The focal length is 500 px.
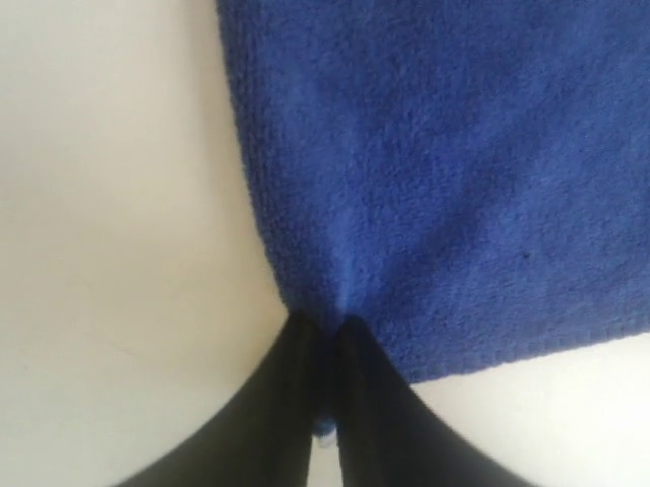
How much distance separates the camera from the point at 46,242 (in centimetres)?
10.4

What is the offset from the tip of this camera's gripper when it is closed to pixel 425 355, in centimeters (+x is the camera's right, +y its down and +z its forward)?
(2.6, 0.1, 0.4)

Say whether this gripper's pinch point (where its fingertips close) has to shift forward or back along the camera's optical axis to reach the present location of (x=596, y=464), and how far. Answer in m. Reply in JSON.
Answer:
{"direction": "forward", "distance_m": 0.031}

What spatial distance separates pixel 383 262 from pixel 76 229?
6.8 centimetres

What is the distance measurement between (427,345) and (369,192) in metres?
0.041

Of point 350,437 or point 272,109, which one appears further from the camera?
point 272,109

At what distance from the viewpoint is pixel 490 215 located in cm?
12.3

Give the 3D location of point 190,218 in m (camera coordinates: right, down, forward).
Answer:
(-0.029, -0.001, 0.111)

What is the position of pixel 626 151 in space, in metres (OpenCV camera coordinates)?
(0.078, -0.018, 0.130)

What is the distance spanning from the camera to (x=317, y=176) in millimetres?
113

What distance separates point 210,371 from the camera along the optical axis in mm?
117

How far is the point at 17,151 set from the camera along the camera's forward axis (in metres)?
0.100

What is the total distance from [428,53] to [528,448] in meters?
0.112

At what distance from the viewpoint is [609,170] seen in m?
0.130

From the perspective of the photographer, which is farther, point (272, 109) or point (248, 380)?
point (272, 109)

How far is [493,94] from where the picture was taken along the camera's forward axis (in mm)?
120

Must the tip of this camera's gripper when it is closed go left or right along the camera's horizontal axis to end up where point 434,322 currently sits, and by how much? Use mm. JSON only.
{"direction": "right", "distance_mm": 27}

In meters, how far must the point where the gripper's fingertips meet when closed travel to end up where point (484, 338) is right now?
0.042

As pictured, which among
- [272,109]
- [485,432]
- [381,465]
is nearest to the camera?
[381,465]

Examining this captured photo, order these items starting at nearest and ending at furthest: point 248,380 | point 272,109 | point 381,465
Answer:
point 381,465 → point 248,380 → point 272,109

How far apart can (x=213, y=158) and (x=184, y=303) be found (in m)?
0.033

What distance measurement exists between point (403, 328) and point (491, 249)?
29 millimetres

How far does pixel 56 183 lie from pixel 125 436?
5.9cm

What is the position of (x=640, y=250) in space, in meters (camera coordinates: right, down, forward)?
(0.084, 0.008, 0.134)

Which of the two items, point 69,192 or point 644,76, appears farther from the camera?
point 644,76

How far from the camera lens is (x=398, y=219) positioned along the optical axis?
11.9 cm

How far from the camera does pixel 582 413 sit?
5.77 inches
